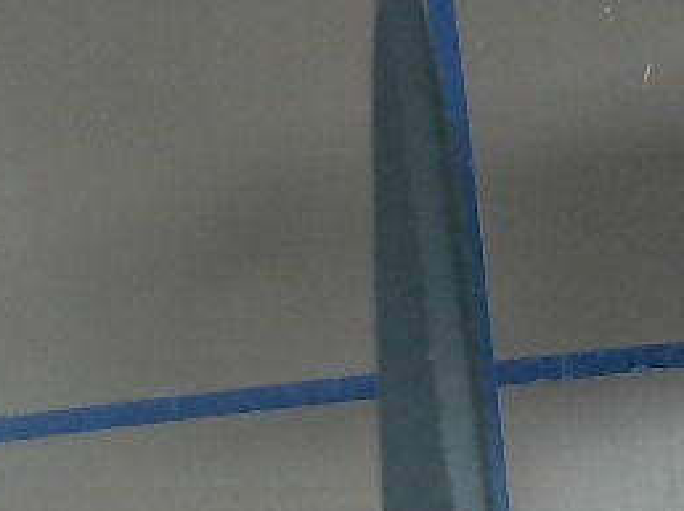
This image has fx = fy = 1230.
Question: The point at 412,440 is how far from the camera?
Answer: 15.1 cm

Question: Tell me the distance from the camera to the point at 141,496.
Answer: 48.5 cm

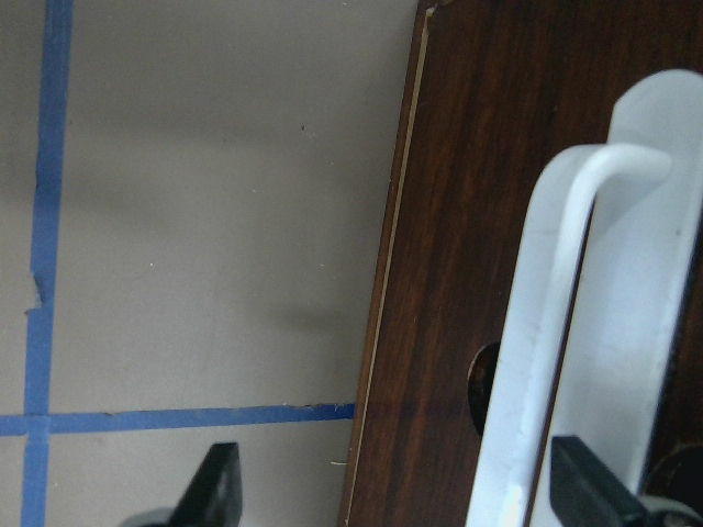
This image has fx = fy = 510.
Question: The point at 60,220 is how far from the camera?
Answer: 22.0 cm

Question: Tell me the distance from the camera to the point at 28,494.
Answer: 23.4 cm

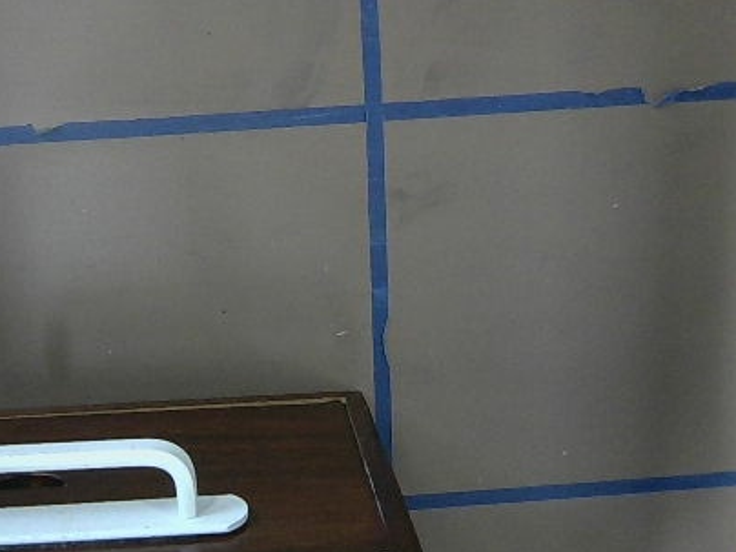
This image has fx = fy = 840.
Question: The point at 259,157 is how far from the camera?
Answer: 47.3 cm

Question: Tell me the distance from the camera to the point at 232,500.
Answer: 35.3 cm

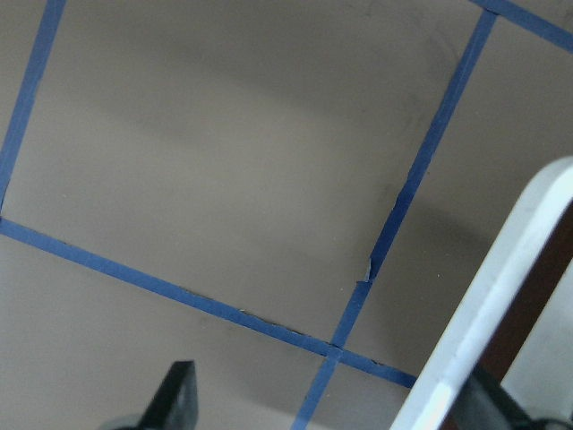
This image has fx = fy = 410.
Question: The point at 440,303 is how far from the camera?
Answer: 28.3 cm

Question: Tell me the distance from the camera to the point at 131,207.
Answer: 26.2 cm

